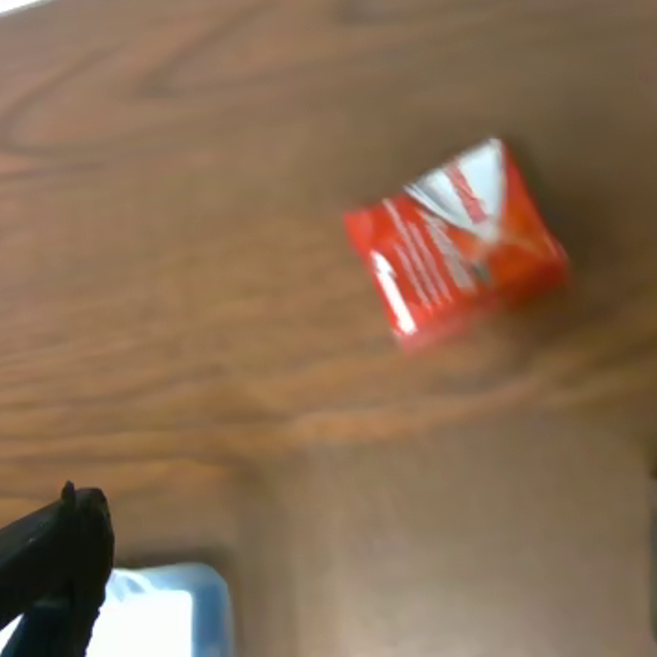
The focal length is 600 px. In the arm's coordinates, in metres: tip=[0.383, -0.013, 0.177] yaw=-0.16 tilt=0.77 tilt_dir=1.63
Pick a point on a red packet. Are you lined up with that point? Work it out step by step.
Red packet: at (459, 250)
Spot straight below the gripper: (495, 526)
Offset right in the picture ~ -0.008 m
Offset up in the picture ~ 0.117 m
Picture right, in the arm's axes = (cos(yaw), sin(yaw)) = (cos(-0.16), sin(-0.16)) = (0.987, -0.159)
Picture up, in the arm's axes = (-sin(yaw), cos(yaw)) = (0.159, 0.987)
Move = offset right * picture right + offset up * picture up = -0.008 * (0.987, -0.159) + 0.117 * (0.159, 0.987) = (0.011, 0.117) m
Goal = tip + move = (0.383, -0.013) + (0.011, 0.117) = (0.394, 0.104) m
Length of the move = sqrt(0.011**2 + 0.117**2) = 0.118 m
Lined up (within 0.02 m)? 0.118 >= 0.02, so no
